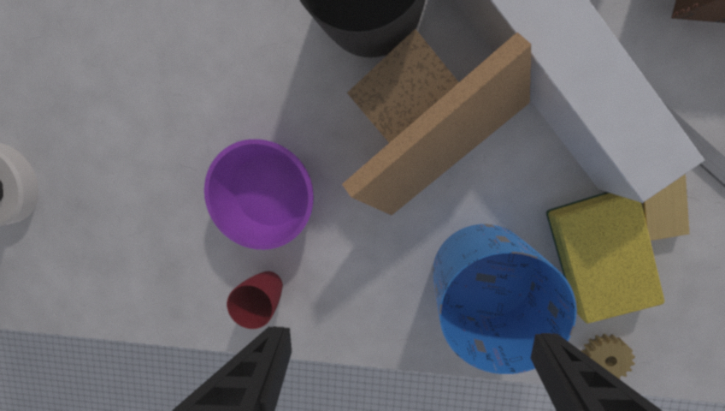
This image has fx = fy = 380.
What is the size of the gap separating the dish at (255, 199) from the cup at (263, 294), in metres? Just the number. 0.030
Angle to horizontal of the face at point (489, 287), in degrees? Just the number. 0
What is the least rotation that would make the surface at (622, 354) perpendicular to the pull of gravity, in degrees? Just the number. 0
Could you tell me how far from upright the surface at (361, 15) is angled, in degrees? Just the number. 90
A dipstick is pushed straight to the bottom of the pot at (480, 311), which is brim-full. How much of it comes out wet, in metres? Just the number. 0.086
